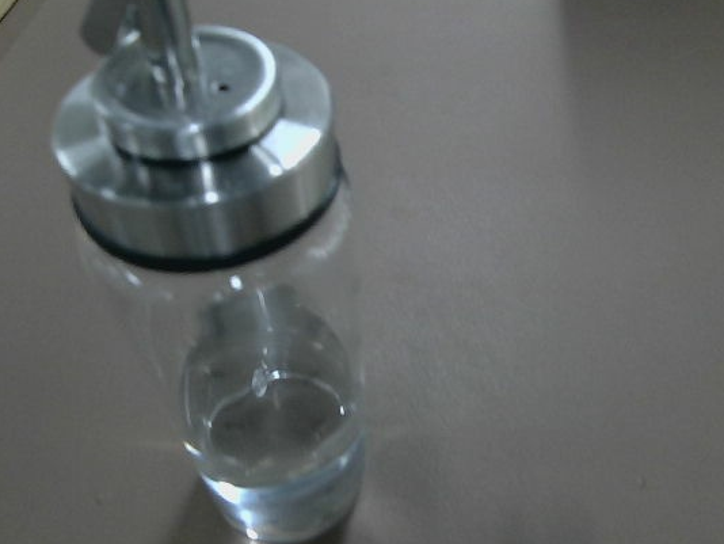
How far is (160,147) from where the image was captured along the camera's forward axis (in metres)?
0.106

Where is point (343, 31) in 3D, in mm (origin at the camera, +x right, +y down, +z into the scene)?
(-12, -163, 425)

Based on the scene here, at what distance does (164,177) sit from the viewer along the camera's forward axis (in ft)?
0.353

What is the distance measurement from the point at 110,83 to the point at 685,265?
0.279 m

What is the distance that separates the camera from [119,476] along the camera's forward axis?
0.767ft

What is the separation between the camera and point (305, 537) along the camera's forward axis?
21.9cm

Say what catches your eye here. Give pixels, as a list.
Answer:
- little clear sauce (278,472)

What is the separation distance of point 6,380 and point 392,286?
6.62 inches

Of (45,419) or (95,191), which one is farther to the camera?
(45,419)

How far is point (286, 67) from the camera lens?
0.399 feet

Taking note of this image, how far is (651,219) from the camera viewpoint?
0.320 metres

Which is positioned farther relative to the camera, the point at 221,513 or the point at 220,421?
the point at 221,513

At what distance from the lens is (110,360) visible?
265 mm

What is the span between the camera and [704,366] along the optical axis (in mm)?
267

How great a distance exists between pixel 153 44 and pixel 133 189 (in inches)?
0.96

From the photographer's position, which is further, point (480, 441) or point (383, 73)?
point (383, 73)

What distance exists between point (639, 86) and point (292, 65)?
13.21 inches

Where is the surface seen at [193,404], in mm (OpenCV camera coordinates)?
(-42, 33, 156)
